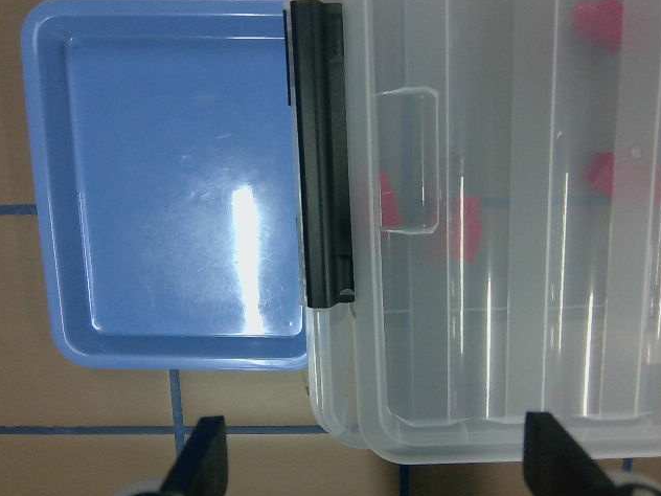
### Of the spot at pixel [327, 242] and the tray at [175, 197], which lies nearer to the camera?
spot at pixel [327, 242]

### Of the spot at pixel [333, 385] and the spot at pixel [173, 436], which lies nearer to the camera?
spot at pixel [333, 385]

### Of the spot at pixel [104, 104] and the spot at pixel [352, 471], which lies nearer to the camera?
spot at pixel [104, 104]

